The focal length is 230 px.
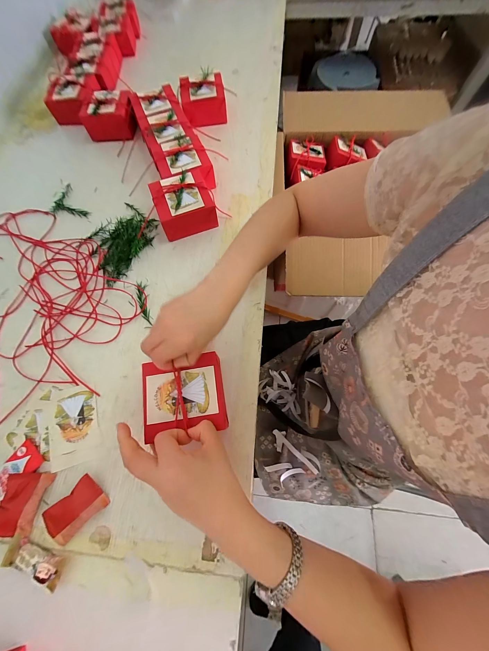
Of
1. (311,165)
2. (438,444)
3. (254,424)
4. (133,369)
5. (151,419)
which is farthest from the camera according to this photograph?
(311,165)

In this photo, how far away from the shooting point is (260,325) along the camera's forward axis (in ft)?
1.26

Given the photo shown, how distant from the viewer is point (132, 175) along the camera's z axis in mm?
520

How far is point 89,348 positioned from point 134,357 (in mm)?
78

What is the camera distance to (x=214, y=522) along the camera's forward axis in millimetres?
221

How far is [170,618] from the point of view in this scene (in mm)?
261

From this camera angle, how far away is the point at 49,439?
1.088 feet

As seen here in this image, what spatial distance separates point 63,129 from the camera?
59.8 cm

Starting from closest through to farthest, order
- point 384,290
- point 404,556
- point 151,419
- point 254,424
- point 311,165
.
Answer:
point 384,290, point 151,419, point 254,424, point 311,165, point 404,556

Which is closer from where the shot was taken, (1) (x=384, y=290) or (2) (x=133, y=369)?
(1) (x=384, y=290)

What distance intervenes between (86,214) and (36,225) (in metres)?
0.10

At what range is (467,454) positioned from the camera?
0.17 meters

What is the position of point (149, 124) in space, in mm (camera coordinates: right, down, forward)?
(-202, -429, 496)

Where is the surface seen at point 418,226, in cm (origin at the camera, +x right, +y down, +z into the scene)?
(15.6, -8.8, 20.7)

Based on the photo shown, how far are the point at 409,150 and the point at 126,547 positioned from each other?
20.81 inches

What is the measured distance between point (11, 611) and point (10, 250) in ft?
1.80

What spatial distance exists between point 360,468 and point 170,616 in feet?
1.18

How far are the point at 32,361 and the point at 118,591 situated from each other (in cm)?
33.5

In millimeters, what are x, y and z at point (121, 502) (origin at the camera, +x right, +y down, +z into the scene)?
(-161, 233, 305)

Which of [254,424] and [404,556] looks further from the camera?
[404,556]

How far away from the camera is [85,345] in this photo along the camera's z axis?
1.245ft

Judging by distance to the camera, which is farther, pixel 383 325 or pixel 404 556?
pixel 404 556

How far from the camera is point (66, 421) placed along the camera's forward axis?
1.110 feet
